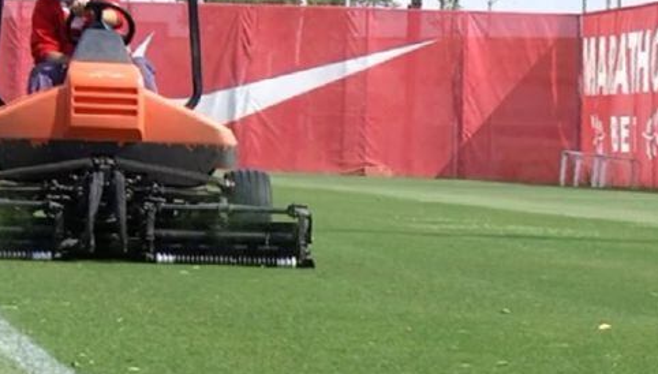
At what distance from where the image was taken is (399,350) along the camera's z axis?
653cm

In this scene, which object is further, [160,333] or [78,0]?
[78,0]

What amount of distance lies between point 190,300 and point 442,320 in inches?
44.7

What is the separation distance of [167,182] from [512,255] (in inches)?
98.6

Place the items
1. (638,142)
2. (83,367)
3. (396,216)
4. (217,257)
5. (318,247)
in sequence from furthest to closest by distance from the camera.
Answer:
(638,142)
(396,216)
(318,247)
(217,257)
(83,367)

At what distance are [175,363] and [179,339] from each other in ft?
2.17

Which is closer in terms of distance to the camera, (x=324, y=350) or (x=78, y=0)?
(x=324, y=350)

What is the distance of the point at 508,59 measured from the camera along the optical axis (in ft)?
116

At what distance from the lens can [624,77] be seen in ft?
110

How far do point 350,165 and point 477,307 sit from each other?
2615 cm

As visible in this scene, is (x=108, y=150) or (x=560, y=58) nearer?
(x=108, y=150)

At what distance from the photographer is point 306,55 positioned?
3457 cm

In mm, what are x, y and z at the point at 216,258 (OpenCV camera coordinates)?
(-598, 381, 10163)

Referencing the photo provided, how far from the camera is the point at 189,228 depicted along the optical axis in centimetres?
1053

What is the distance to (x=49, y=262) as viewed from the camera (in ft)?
32.8

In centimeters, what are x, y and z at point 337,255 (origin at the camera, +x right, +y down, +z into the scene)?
(5, 41, 1137)

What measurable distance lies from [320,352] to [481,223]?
1003cm

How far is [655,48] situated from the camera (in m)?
32.5

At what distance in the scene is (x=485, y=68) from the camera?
3524 cm

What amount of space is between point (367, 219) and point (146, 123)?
20.9 feet

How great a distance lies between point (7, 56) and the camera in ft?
112

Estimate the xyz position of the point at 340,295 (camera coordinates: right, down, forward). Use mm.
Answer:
(52, 487, 8607)

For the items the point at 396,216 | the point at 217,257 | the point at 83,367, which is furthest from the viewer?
the point at 396,216
